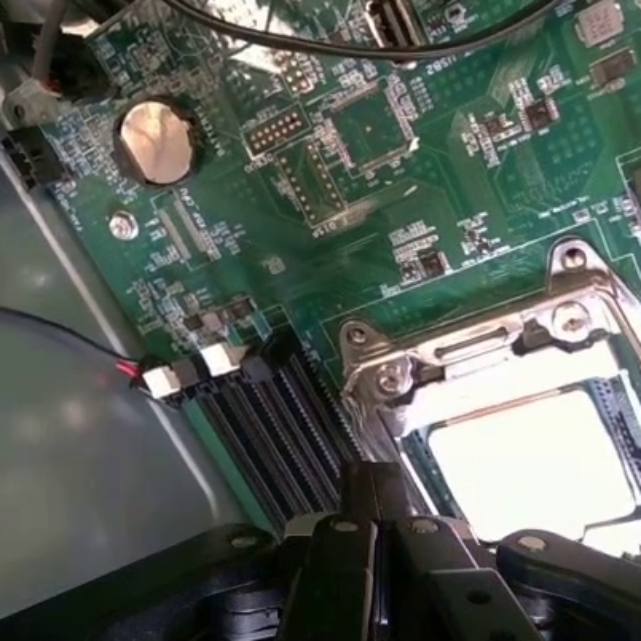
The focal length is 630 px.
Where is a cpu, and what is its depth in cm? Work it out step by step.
Pixel: (541, 461)
Opposite edges: (458, 504), (609, 438)
Size in pixels = sqrt((609 - 458)**2 + (504 - 438)**2) = 165 px
Real size ~ 4.3 cm
Distance from the camera = focal length * real size / size in pixels = 630 * 4.3 / 165 = 16.4 cm
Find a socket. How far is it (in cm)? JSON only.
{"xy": [364, 383], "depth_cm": 16.9}
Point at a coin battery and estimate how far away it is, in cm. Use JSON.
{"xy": [158, 139], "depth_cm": 15.5}
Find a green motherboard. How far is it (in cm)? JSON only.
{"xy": [452, 161], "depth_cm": 14.3}
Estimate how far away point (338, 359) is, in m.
0.172
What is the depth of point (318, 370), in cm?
17.6
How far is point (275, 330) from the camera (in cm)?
17.4
